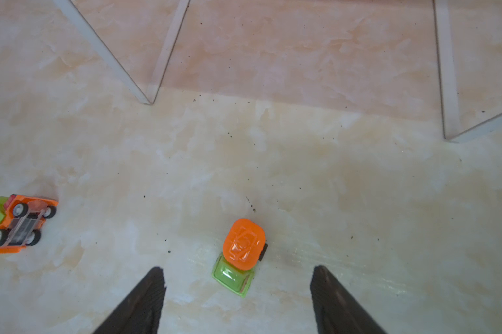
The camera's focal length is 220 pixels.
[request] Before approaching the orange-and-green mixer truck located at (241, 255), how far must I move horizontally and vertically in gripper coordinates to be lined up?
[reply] Right 0.004 m, down 0.037 m.
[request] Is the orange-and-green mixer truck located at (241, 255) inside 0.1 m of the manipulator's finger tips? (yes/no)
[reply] Yes.
